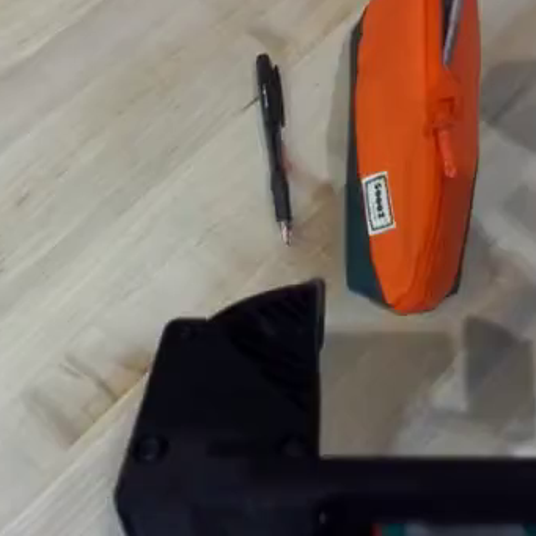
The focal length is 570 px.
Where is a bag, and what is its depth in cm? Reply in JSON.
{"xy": [409, 143], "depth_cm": 32.7}
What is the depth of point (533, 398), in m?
0.378
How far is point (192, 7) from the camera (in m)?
0.431
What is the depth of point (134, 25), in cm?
42.4
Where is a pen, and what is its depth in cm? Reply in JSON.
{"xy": [274, 140], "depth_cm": 40.2}
